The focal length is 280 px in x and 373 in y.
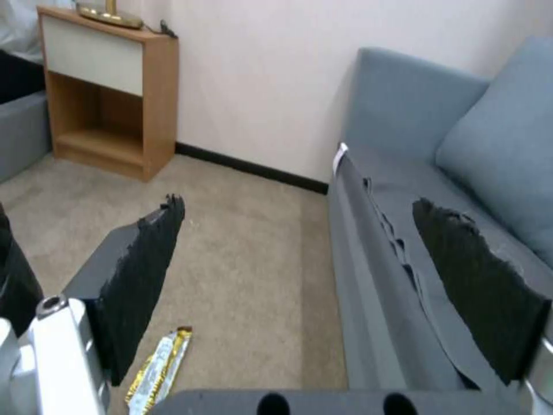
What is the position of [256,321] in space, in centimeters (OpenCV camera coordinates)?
(-5.8, 23.6, 78.7)

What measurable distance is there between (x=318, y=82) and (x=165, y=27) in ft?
2.433

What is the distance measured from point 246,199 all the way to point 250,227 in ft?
0.631

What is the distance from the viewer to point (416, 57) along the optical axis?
4.209 feet

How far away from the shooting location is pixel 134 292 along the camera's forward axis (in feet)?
0.281

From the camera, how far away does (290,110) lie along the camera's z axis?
140.5 centimetres

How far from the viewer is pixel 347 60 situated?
4.314 ft

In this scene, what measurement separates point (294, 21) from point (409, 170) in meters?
0.721

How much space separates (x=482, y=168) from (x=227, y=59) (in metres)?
1.104

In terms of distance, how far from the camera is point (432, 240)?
0.364 ft

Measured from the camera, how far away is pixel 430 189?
0.915m

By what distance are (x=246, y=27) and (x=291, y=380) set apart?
3.773ft

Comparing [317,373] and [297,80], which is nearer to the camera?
[317,373]

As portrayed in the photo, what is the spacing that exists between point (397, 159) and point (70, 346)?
1202mm

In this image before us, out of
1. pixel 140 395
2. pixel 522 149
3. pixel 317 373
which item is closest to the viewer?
pixel 140 395

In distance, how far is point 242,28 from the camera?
130.9cm

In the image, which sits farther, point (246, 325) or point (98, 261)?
point (246, 325)

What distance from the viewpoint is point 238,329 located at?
2.471ft

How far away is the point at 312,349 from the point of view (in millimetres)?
759

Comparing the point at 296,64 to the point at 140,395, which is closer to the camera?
the point at 140,395

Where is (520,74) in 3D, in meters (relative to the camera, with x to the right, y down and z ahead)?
(0.834, -0.349, 0.962)

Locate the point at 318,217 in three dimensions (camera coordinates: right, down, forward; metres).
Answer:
(0.192, 0.027, 1.321)

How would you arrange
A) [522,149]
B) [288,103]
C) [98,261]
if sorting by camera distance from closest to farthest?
1. [98,261]
2. [522,149]
3. [288,103]
